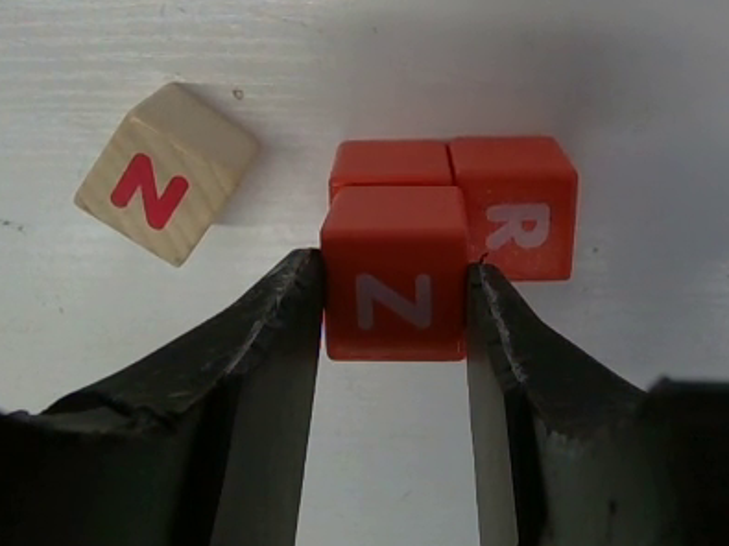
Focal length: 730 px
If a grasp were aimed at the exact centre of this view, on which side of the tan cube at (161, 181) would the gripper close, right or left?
right
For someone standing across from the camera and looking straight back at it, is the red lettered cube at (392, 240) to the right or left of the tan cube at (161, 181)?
left
